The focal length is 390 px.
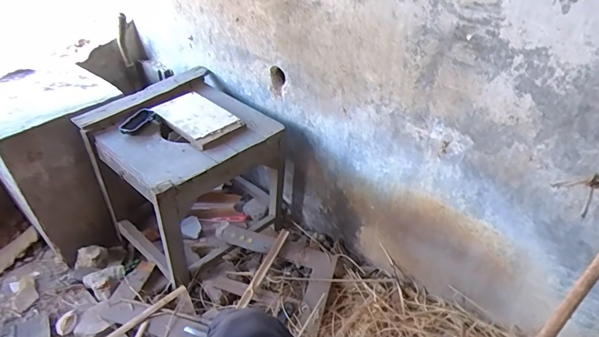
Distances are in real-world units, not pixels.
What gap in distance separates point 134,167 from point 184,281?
0.372 m

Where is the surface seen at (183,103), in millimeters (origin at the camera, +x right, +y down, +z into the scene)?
(-352, -197, 1201)

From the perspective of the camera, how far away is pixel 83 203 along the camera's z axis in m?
1.236

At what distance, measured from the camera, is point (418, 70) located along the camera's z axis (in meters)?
0.846

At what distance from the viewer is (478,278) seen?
1019mm

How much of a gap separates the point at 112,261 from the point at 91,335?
0.269 meters

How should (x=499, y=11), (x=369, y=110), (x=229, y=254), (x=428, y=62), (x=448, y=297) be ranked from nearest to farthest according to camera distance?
(x=499, y=11), (x=428, y=62), (x=369, y=110), (x=448, y=297), (x=229, y=254)

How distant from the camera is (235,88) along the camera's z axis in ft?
4.217

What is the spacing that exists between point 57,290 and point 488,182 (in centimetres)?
121.9

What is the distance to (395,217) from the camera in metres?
1.110

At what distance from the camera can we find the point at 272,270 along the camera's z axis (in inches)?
47.39

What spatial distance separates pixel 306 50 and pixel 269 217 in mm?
594

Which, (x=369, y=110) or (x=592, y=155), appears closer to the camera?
(x=592, y=155)

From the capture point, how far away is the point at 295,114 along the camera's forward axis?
3.836ft

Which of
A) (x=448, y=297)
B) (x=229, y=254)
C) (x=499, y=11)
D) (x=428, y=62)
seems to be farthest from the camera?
(x=229, y=254)

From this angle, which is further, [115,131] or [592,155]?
[115,131]

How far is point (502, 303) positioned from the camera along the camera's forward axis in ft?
3.282

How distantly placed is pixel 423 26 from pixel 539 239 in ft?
1.688

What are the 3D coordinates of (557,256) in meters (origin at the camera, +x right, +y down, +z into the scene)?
(0.547, 0.186, 0.839)

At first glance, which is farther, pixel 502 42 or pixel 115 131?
pixel 115 131

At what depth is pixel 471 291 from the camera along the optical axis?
1.050 m

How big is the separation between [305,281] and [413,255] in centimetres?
32.8

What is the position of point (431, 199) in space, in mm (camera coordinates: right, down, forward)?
(332, 78, 993)
